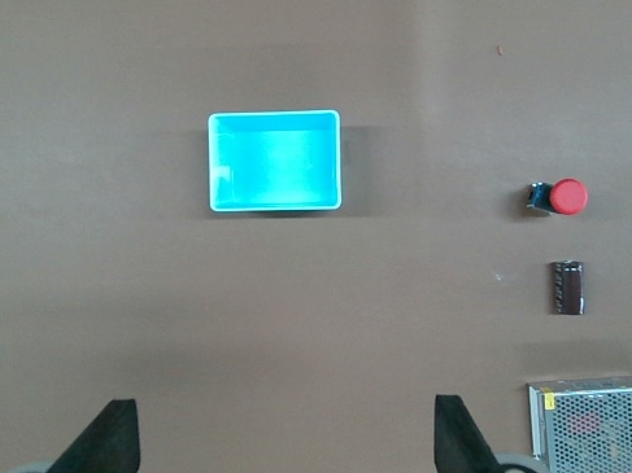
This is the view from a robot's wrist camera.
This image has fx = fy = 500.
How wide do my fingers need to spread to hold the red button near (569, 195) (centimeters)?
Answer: 3.9 centimeters
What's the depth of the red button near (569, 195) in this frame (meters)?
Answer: 0.526 meters
